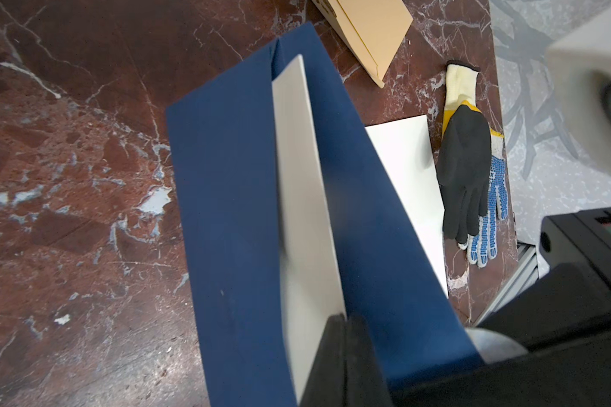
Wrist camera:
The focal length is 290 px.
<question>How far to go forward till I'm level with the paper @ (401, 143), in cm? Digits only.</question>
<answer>27</answer>
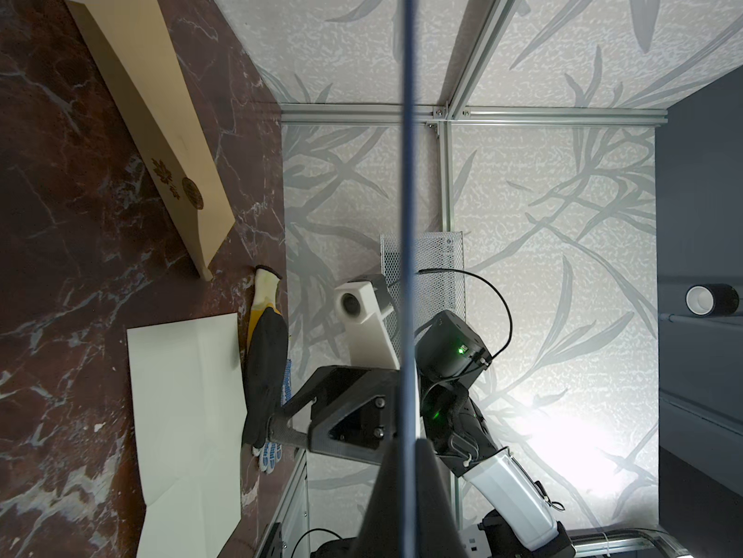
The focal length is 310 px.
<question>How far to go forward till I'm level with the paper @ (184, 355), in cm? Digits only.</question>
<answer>18</answer>
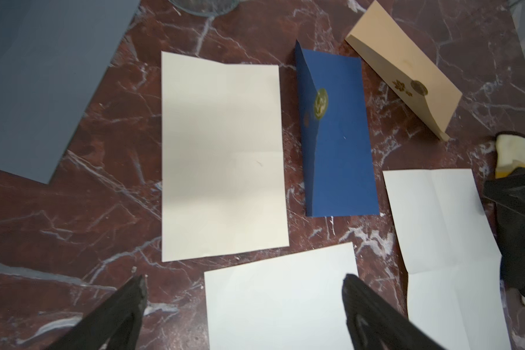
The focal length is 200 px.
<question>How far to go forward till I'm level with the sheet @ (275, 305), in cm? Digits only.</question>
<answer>7</answer>
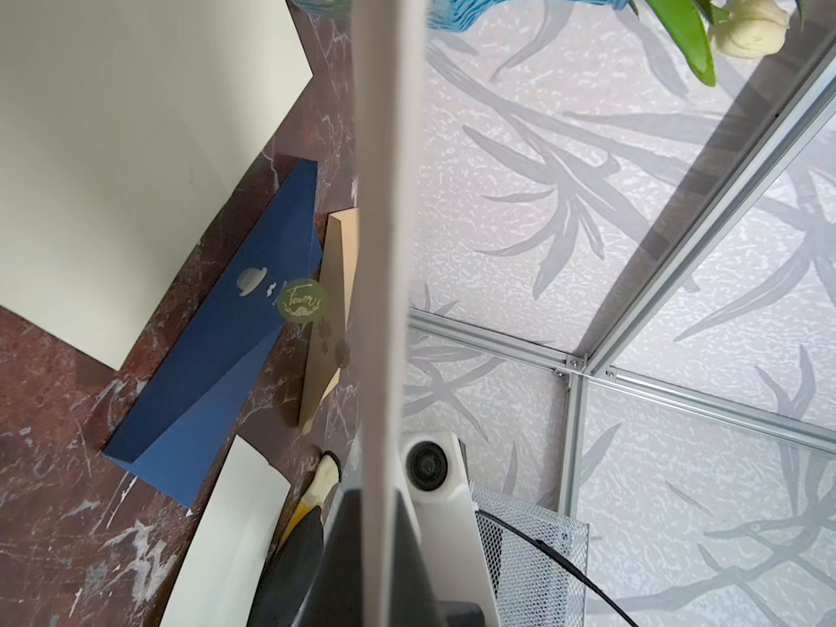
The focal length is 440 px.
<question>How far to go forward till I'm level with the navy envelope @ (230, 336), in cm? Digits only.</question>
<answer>14</answer>
